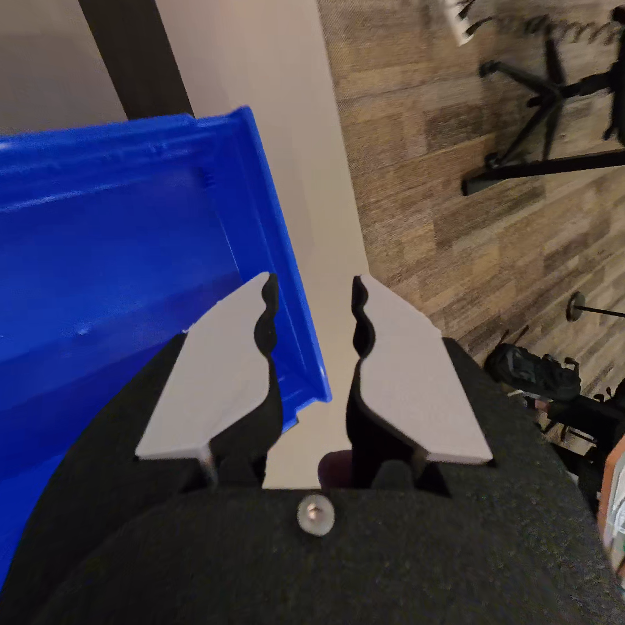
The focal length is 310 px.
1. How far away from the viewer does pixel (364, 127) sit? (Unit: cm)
111.9
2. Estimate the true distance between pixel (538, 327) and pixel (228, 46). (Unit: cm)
262.3
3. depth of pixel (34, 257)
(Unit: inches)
8.4
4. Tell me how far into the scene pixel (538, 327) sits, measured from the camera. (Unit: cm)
220.7
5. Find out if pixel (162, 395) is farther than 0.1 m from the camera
No.
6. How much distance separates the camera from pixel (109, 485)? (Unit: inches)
2.2
